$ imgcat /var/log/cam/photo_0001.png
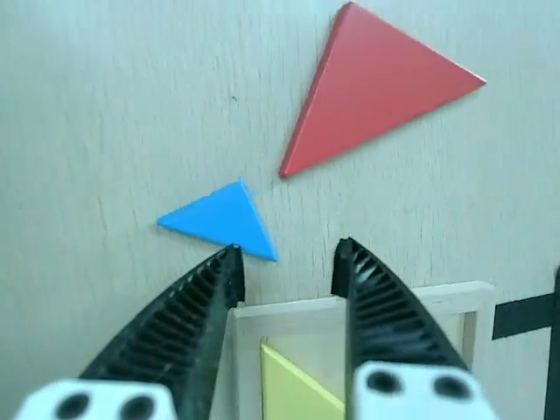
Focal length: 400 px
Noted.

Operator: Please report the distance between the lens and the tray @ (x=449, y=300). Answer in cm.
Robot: 18.9 centimeters
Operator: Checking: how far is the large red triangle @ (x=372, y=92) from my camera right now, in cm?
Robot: 15.9 centimeters
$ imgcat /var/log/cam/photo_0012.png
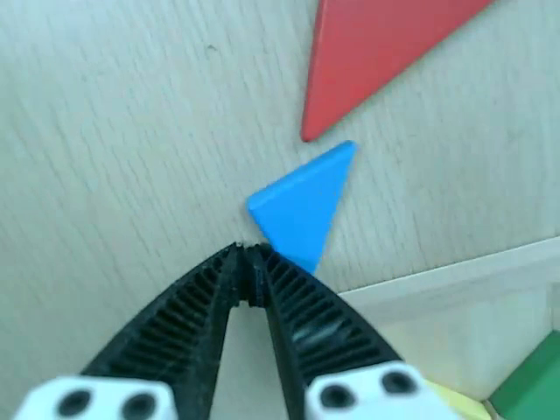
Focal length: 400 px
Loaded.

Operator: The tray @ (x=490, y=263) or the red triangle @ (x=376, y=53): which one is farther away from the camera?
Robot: the tray
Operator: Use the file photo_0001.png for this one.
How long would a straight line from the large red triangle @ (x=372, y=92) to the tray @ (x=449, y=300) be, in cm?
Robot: 10.5 centimeters
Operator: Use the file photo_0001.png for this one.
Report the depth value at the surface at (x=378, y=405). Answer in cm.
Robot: 7.1 centimeters
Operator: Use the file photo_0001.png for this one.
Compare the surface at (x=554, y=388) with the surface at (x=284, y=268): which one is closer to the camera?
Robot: the surface at (x=284, y=268)
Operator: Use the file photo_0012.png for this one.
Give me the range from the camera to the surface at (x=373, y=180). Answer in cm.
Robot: 11.8 centimeters
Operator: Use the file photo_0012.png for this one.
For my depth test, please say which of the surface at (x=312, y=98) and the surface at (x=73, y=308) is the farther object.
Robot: the surface at (x=73, y=308)
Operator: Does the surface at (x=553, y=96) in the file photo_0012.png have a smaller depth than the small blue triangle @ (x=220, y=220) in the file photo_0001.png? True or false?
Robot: true
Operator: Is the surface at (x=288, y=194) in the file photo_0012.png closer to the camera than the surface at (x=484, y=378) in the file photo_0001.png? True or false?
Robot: true
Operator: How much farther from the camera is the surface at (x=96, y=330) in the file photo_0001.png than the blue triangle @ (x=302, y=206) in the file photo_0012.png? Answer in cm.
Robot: 3.7 centimeters
